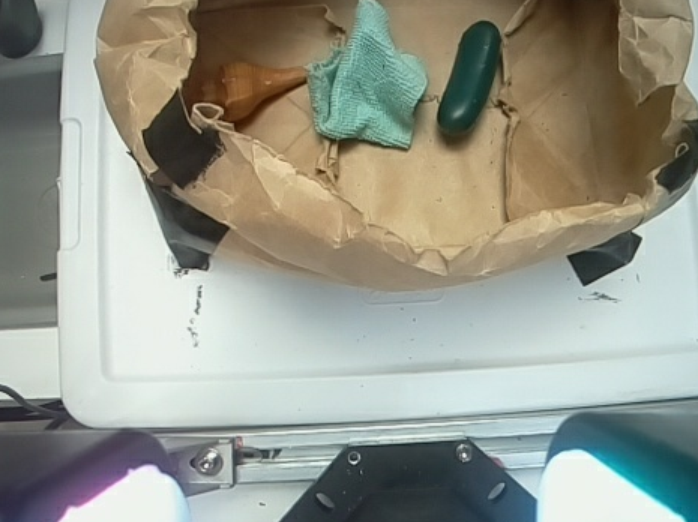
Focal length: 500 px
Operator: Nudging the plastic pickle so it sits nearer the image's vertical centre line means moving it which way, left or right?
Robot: left
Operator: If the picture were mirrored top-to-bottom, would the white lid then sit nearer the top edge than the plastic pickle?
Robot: yes
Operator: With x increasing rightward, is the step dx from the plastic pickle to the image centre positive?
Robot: no
